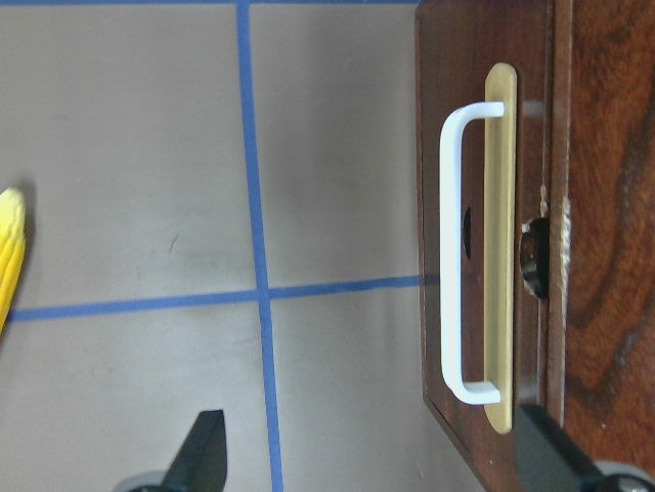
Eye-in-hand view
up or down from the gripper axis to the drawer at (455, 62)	Up.
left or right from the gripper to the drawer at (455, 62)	Right.
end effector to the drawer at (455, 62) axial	17.6 centimetres.
